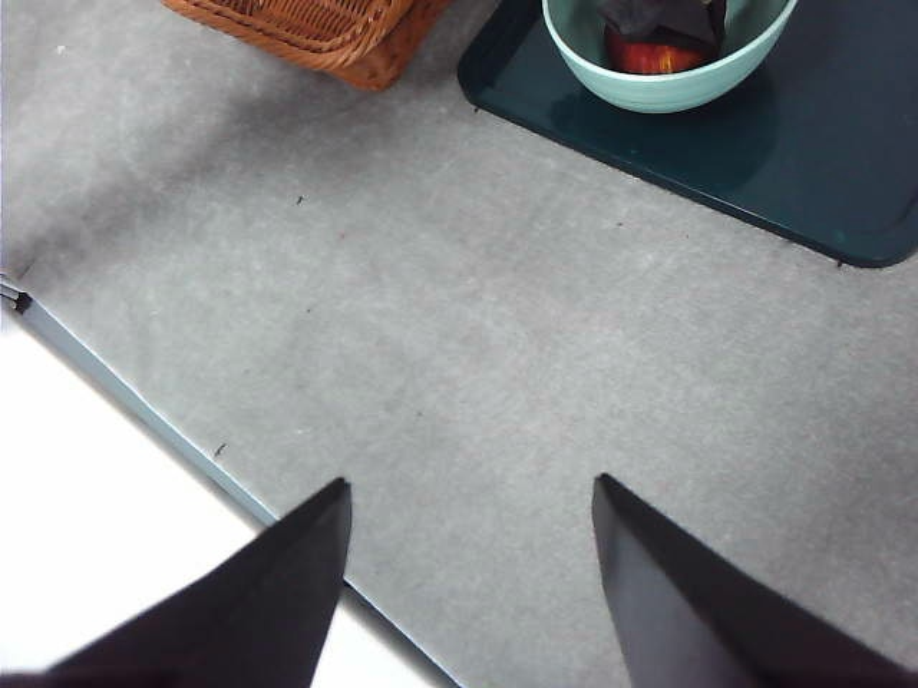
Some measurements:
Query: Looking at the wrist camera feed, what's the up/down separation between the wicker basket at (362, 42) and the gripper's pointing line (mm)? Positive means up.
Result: 96
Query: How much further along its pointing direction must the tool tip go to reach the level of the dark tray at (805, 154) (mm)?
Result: 225
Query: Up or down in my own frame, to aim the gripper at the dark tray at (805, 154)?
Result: up
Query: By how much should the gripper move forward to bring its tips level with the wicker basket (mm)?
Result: 278
